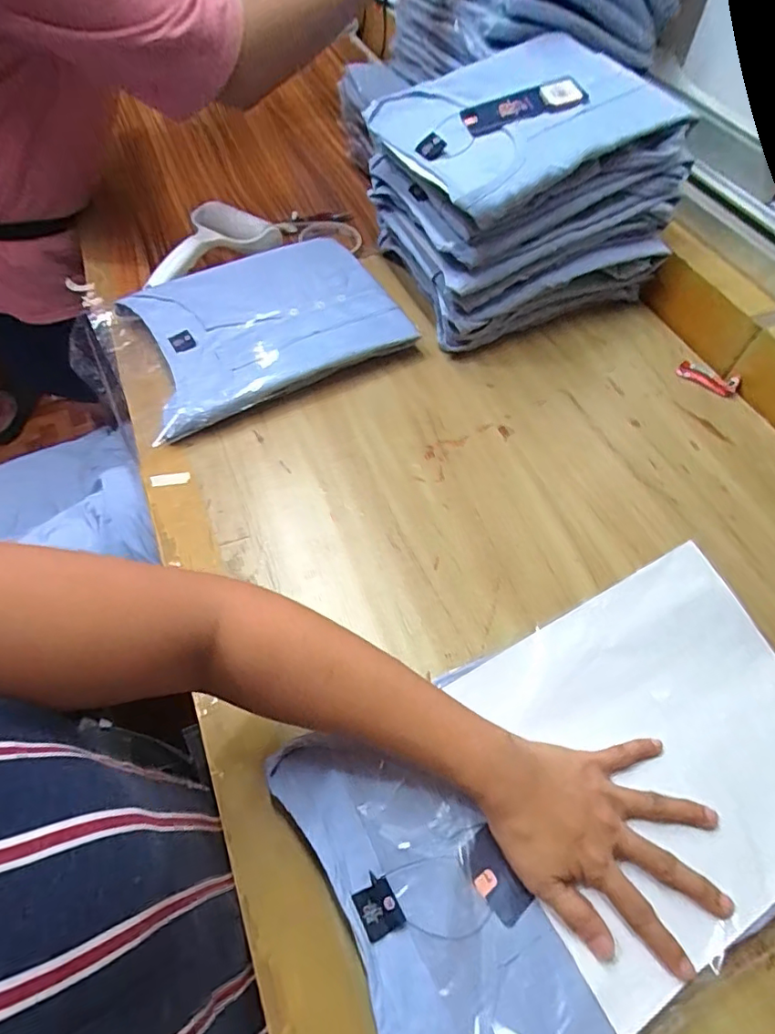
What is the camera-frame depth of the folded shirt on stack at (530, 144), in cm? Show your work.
Edge pixels: (366, 123), (694, 114)
Real size across the line of sight ≈ 32.5 cm
Apparent size = √((694 − 366)² + (123 − 114)²) = 328 px
Focal length ≈ 540 px
Depth = focal length × real size / apparent size = 540 × 32.5 / 328 = 53.5 cm
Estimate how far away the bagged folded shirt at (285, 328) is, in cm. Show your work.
Edge pixels: (155, 445), (418, 337)
Real size across the line of sight ≈ 31.1 cm
Apparent size = √((418 − 155)² + (445 − 337)²) = 284 px
Depth = focal length × real size / apparent size = 540 × 31.1 / 284 = 59.1 cm
